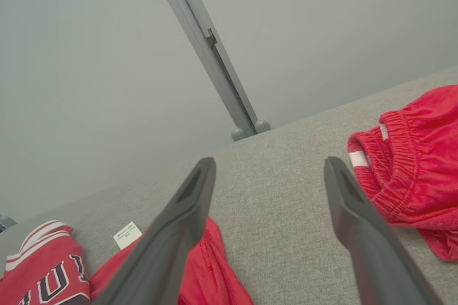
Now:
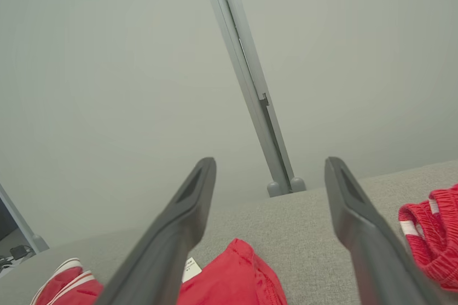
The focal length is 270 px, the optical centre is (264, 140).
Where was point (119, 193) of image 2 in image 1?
[76, 162]
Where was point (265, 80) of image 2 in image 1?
[208, 13]
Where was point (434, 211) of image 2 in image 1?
[384, 137]
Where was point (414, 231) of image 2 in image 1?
[364, 162]
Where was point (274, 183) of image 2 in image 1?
[238, 129]
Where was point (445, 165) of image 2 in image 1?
[404, 86]
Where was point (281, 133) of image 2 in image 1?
[237, 74]
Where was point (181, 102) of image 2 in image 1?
[118, 52]
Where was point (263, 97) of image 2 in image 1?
[209, 33]
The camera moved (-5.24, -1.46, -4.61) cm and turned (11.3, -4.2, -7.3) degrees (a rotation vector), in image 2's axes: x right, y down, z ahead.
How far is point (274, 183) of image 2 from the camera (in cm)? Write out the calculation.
In image 1: (238, 129)
Lens distortion: small
With the camera's turn undone = (238, 129) rotated by (-11.3, 4.2, 7.3) degrees = (256, 180)
Disparity in x = 256 - 274 = -18 px
Pixels from centre = 256 - 264 = -8 px
Depth = (focal length * move right - pixels from centre * move ahead) / disparity = (270 * (-5.24) - (-8) * (-4.61)) / (-18) = (-1414.8 - 36.88) / (-18) = -1451.68 / (-18) = 80.6 cm
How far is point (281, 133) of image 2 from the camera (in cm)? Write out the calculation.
In image 1: (237, 74)
Lens distortion: small
With the camera's turn undone = (237, 74) rotated by (-11.3, 4.2, 7.3) degrees = (262, 127)
Disparity in x = 262 - 281 = -19 px
Pixels from centre = 262 - 264 = -2 px
Depth = (focal length * move right - pixels from centre * move ahead) / disparity = (270 * (-5.24) - (-2) * (-4.61)) / (-19) = (-1414.8 - 9.22) / (-19) = -1424.02 / (-19) = 74.9 cm
